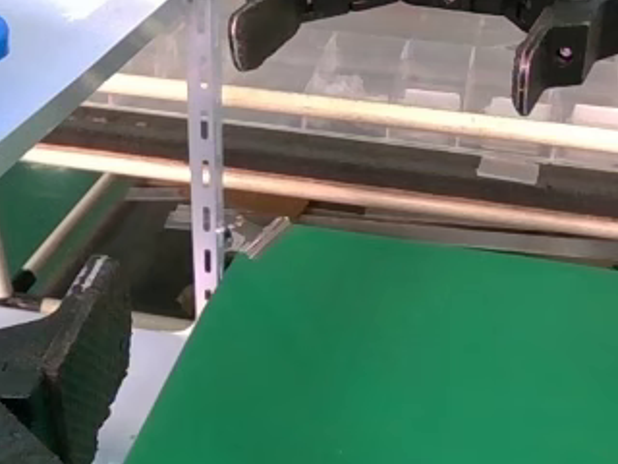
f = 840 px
point (530, 372) vs point (85, 64), which is further away
Point (530, 372).
What's the camera's distance to point (481, 70) (millimeters)?
~1174 mm.
Does point (466, 31) appear closer to the camera than point (242, 345) in this picture?
No.
What is the depth value of point (226, 432) (millimeters)?
~623 mm.
distance from camera to point (255, 300) (millimeters)?
~754 mm.
If I drew a straight line from point (530, 372) to point (85, 64), how long would it be (millimeters)?
~425 mm.
Checking: how far is point (226, 432) from point (466, 31) (millimeters)?
~874 mm.
Please estimate how far point (481, 70) lies from point (242, 345). Report lengths in millimeters.
~642 mm.
